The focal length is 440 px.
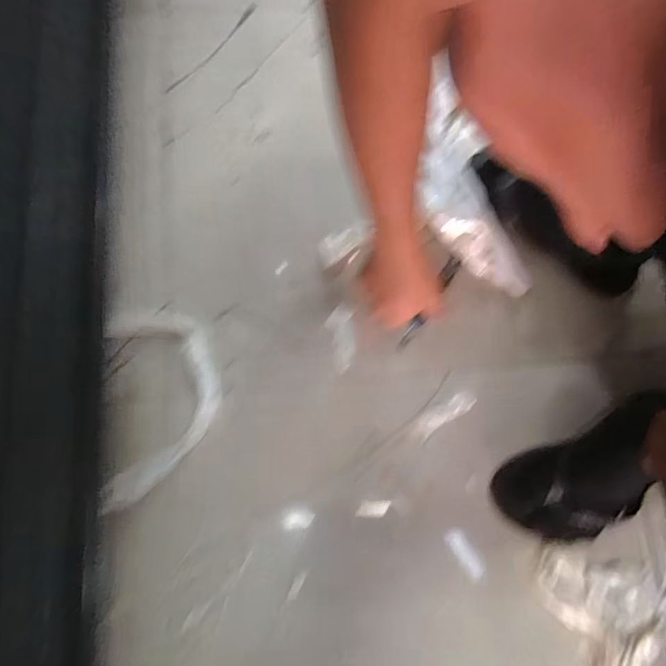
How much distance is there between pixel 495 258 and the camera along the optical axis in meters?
0.597

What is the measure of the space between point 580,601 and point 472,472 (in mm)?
190

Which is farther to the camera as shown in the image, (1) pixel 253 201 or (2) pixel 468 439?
(1) pixel 253 201

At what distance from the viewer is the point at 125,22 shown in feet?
2.306

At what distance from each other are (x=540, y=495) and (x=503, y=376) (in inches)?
5.99

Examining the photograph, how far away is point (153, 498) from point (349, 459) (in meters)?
0.247

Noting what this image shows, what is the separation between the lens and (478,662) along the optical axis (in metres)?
0.535

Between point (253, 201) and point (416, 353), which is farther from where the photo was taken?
point (253, 201)

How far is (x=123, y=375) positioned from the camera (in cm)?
59.1

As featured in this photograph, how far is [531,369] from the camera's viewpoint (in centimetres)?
58.5

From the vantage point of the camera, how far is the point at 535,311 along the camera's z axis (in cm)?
59.1

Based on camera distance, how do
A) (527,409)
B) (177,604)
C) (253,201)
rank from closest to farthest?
1. (177,604)
2. (527,409)
3. (253,201)

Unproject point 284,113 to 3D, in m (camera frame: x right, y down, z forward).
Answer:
(-0.072, -0.332, 0.670)

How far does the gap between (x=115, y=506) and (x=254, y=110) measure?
1.908ft

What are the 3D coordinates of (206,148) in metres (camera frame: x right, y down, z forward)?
(-0.190, -0.277, 0.666)

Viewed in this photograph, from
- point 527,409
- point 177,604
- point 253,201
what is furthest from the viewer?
point 253,201

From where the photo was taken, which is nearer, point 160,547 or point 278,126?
point 160,547

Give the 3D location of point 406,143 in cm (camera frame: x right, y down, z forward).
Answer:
(5.7, -14.6, 33.9)

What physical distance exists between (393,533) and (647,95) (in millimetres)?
508

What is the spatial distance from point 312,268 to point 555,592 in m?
0.504

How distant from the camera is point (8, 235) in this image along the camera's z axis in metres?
0.884

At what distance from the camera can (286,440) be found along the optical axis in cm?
57.2

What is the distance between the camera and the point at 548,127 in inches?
14.13
